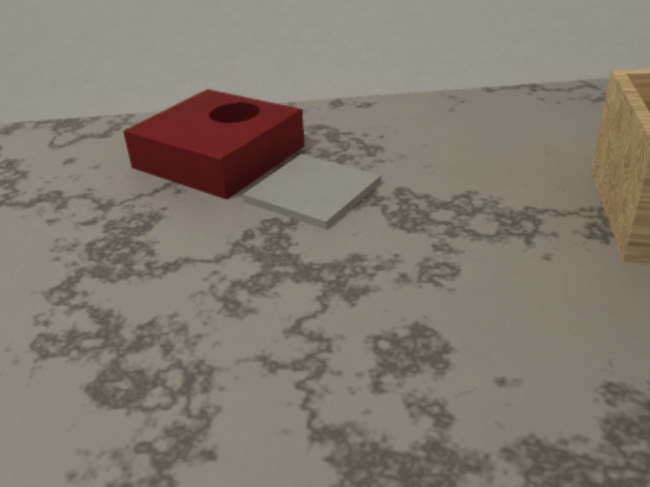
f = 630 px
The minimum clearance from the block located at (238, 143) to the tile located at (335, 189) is 1.1 cm.
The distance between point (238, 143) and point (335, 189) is 7.1 cm.
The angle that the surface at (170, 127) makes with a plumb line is 90°.
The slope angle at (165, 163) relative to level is 90°.
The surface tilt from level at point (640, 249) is 90°.
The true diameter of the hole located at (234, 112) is 3.8 cm.
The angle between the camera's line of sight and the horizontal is 35°.
